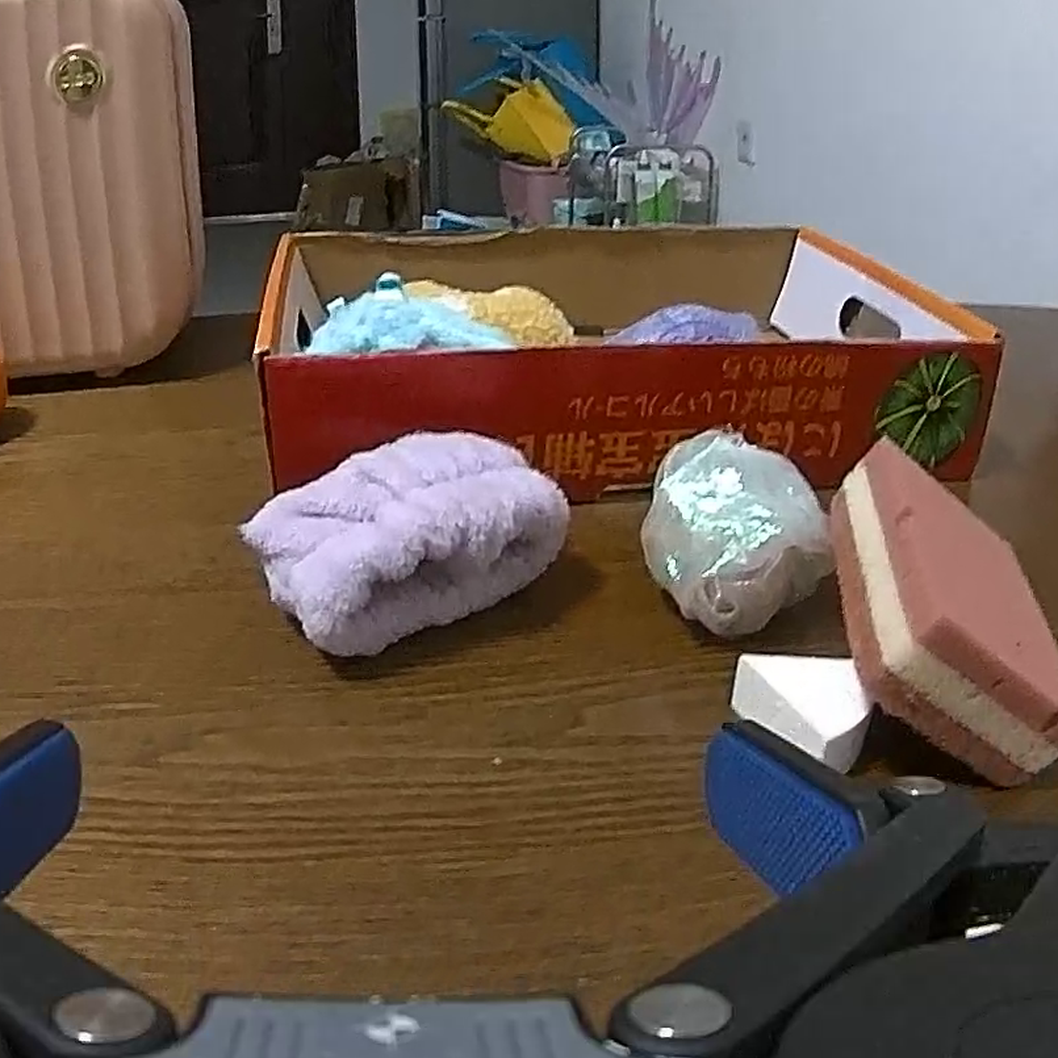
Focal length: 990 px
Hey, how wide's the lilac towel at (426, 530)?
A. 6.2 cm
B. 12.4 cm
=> A
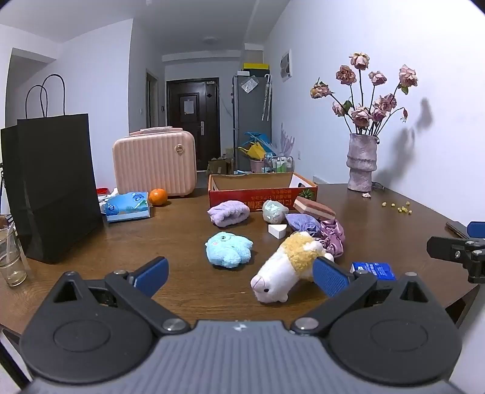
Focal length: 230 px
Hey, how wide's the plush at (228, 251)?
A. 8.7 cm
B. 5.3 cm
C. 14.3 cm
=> A
